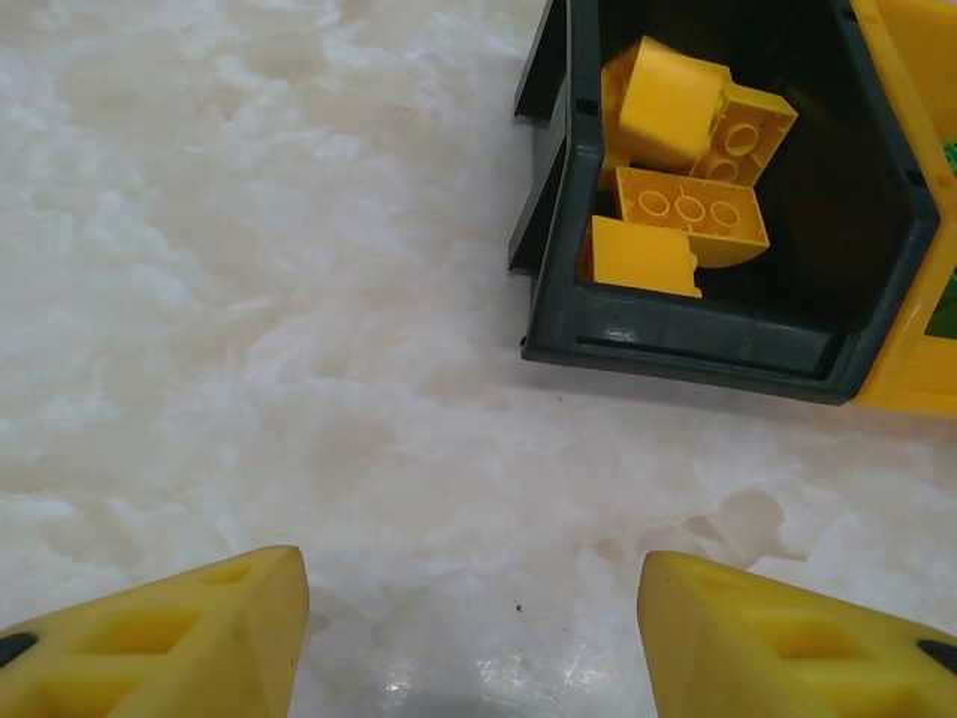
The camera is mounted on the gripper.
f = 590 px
> If this image is rotated 90 degrees clockwise, would the yellow lego at (719, 216) end up above or below the gripper?
Options: below | above
below
> If a crop mistakenly cut the black bin at (793, 322) out of the photo, which half was kept, right or left?
Options: right | left
left
